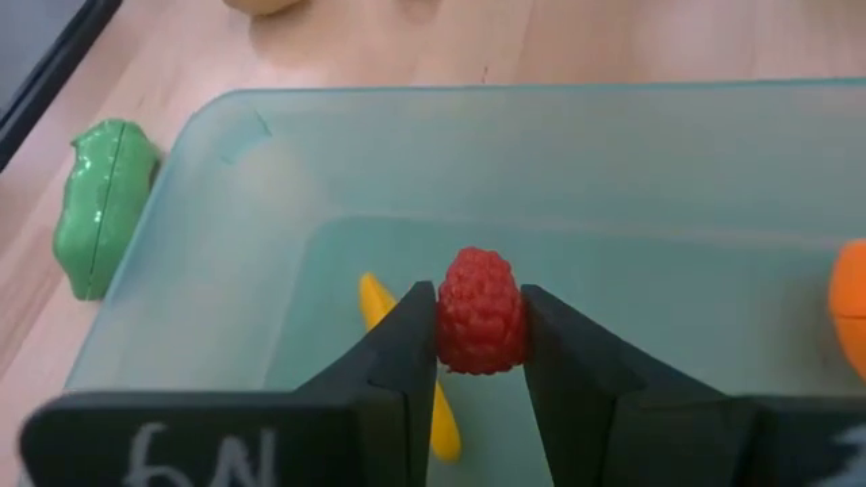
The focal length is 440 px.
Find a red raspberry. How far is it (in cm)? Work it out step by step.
Pixel: (482, 318)
Opposite edges: (482, 250), (482, 372)
Apparent size = 372 - 250 = 122 px
Physical size: about 2.7 cm
Depth = focal length * physical size / apparent size = 440 * 2.7 / 122 = 9.7 cm
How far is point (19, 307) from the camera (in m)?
0.205
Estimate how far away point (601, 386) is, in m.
0.062
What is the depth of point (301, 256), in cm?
18.1
